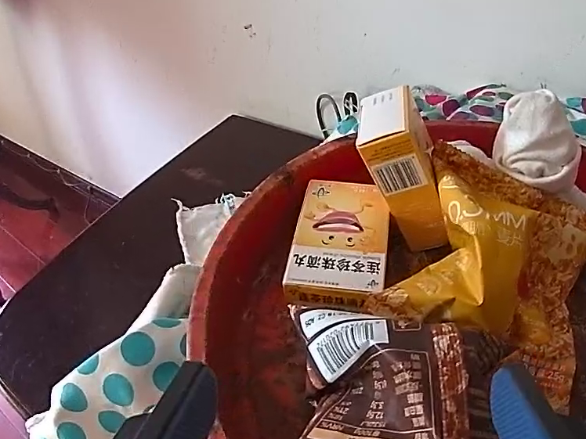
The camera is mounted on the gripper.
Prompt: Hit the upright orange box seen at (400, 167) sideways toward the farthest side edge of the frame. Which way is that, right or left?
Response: left

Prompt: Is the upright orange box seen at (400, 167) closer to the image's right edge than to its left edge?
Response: yes

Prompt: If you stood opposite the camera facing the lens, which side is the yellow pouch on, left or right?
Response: left

